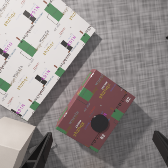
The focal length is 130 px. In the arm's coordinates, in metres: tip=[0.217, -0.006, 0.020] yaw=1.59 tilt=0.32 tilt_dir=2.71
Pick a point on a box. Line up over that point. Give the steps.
Box: at (92, 105)
Going straight down, the gripper lands at: (92, 114)
Offset right in the image ≈ 0.000 m
Offset up in the image ≈ 0.013 m
Image right, in the arm's axes = (cos(yaw), sin(yaw)) = (cos(1.59), sin(1.59)) = (-0.019, 1.000)
Image up, in the arm's axes = (-sin(yaw), cos(yaw)) = (-1.000, -0.019)
Move = offset right * image right + offset up * image up = 0.000 * (-0.019, 1.000) + 0.013 * (-1.000, -0.019) = (-0.013, 0.000) m
New position = tip + move = (0.217, -0.006) + (-0.013, 0.000) = (0.204, -0.006) m
Distance to move = sqrt((-0.013)^2 + 0.000^2) = 0.013 m
Lined up before moving (within 0.02 m)? 0.013 < 0.02, so yes
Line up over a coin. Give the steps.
Coin: at (99, 123)
Going straight down, the gripper lands at: (92, 114)
Offset right in the image ≈ 0.009 m
Offset up in the image ≈ -0.012 m
Image right, in the arm's axes = (cos(yaw), sin(yaw)) = (cos(1.59), sin(1.59)) = (-0.019, 1.000)
Image up, in the arm's axes = (-sin(yaw), cos(yaw)) = (-1.000, -0.019)
Move = offset right * image right + offset up * image up = 0.009 * (-0.019, 1.000) + (-0.012) * (-1.000, -0.019) = (0.012, 0.009) m
New position = tip + move = (0.217, -0.006) + (0.012, 0.009) = (0.229, 0.003) m
Distance to move = sqrt(0.012^2 + 0.009^2) = 0.015 m
Lined up before moving (within 0.02 m)? 0.015 < 0.02, so yes
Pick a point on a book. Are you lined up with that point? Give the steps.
Book: at (25, 49)
Going straight down, the gripper lands at: (92, 114)
Offset right in the image ≈ -0.089 m
Offset up in the image ≈ 0.091 m
Image right, in the arm's axes = (cos(yaw), sin(yaw)) = (cos(1.59), sin(1.59)) = (-0.019, 1.000)
Image up, in the arm's axes = (-sin(yaw), cos(yaw)) = (-1.000, -0.019)
Move = offset right * image right + offset up * image up = -0.089 * (-0.019, 1.000) + 0.091 * (-1.000, -0.019) = (-0.089, -0.091) m
New position = tip + move = (0.217, -0.006) + (-0.089, -0.091) = (0.128, -0.097) m
Distance to move = sqrt((-0.089)^2 + (-0.091)^2) = 0.127 m
Lined up (within 0.02 m)? 0.127 >= 0.02, so no
